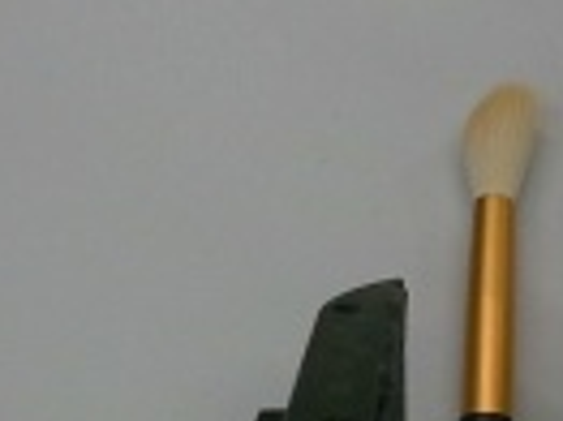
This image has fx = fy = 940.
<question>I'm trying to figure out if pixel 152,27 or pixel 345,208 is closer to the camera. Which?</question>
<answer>Pixel 345,208.</answer>
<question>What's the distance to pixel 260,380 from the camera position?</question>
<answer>About 5.3 inches.</answer>
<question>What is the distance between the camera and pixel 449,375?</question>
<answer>About 5.0 inches.</answer>
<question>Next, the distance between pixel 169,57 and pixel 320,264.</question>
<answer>About 2.0 inches.</answer>
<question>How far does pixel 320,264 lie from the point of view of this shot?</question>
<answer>About 5.6 inches.</answer>
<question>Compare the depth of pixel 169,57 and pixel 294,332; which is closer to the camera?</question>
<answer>Pixel 294,332.</answer>
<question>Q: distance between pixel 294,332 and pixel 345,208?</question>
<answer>About 0.9 inches.</answer>
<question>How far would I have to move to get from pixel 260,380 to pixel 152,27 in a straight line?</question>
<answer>About 2.8 inches.</answer>
